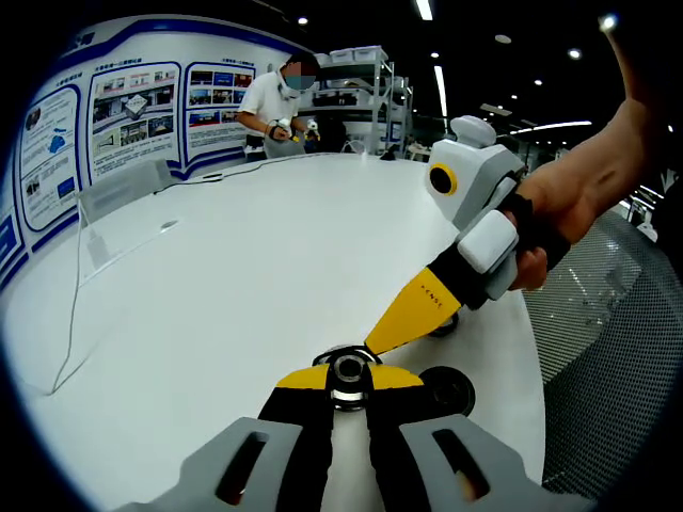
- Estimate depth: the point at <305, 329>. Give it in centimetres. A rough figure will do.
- It's 17 cm away.
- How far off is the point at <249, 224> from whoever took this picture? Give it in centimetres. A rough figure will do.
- The point at <249, 224> sits about 35 cm away.
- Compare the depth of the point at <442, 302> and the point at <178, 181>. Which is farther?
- The point at <178, 181> is further.
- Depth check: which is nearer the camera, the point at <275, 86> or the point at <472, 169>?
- That would be the point at <472, 169>.
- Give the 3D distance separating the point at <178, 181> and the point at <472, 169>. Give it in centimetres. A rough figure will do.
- Straight line: 236 cm.
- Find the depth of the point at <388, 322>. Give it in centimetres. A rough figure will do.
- Maybe 10 cm.
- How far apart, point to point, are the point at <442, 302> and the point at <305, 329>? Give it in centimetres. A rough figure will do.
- About 11 cm, straight-line.
